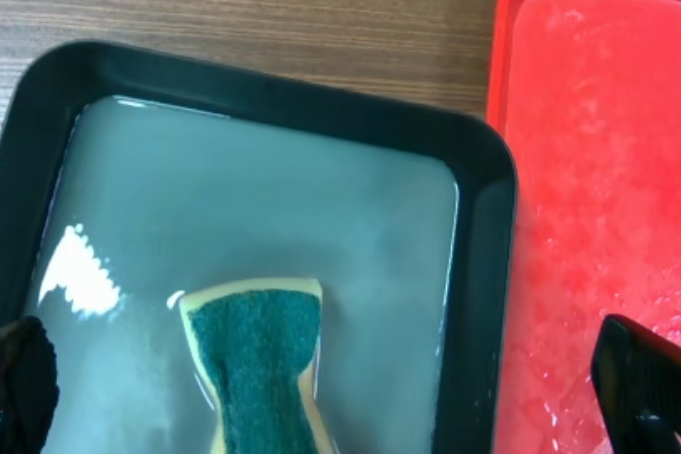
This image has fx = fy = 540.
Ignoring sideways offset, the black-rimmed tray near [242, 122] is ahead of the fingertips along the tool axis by 15 cm.
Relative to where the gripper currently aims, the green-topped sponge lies 2 cm to the left and 8 cm down.
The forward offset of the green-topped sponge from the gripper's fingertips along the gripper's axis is 7 cm.
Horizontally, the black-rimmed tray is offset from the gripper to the left.
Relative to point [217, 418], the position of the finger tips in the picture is higher.
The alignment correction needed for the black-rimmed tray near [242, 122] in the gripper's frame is 4 cm to the left and 2 cm down.
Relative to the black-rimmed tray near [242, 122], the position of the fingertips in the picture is lower.
